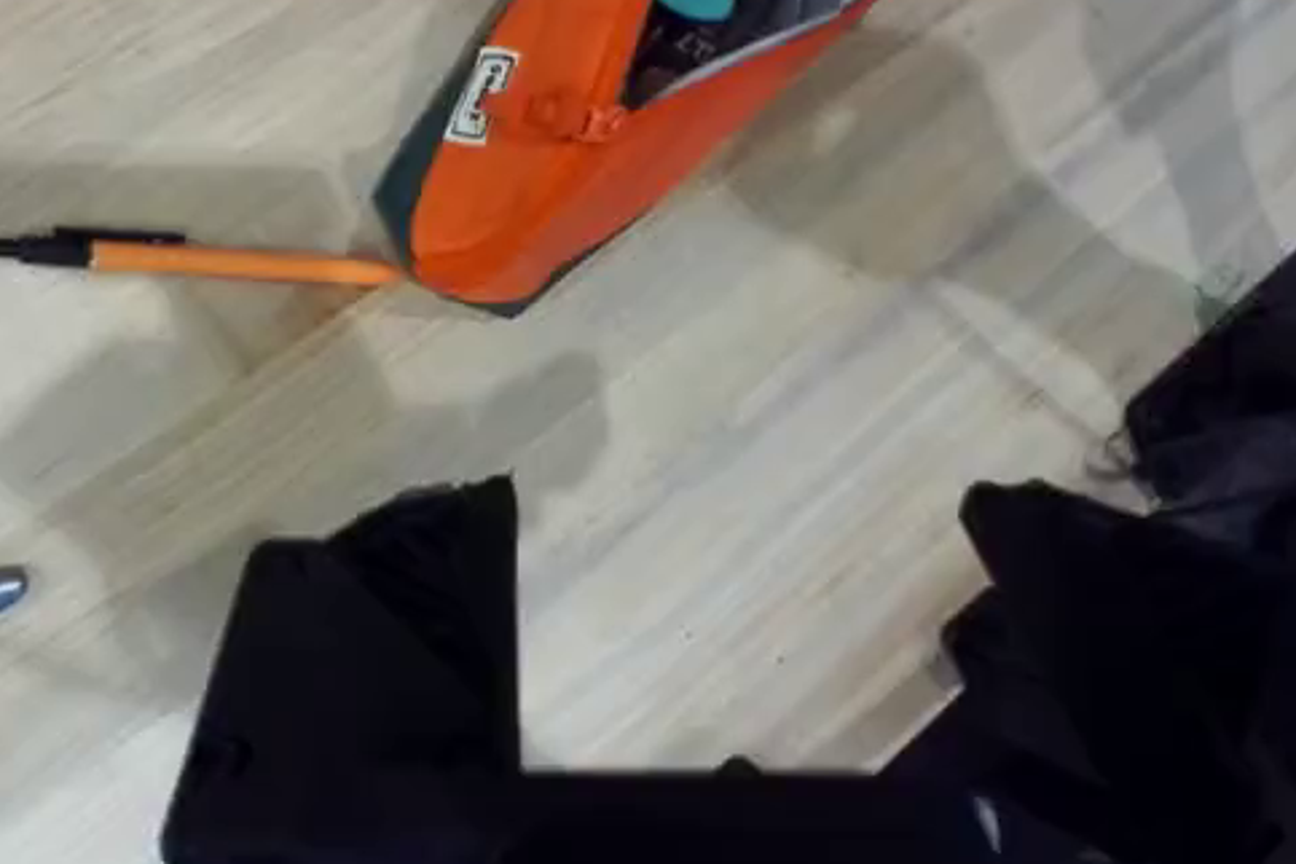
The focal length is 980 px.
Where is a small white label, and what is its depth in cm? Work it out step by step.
Pixel: (495, 63)
Edges: (462, 143), (500, 48)
Span in pixels = √((500 − 462)² + (143 − 48)²) = 102 px
Real span ≈ 3.8 cm
Depth = focal length × real span / span in pixels = 980 × 3.8 / 102 = 36.5 cm
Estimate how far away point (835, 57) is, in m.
0.460
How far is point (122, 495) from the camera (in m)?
0.367
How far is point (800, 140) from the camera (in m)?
0.458
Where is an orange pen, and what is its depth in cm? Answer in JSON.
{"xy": [114, 250], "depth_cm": 34.9}
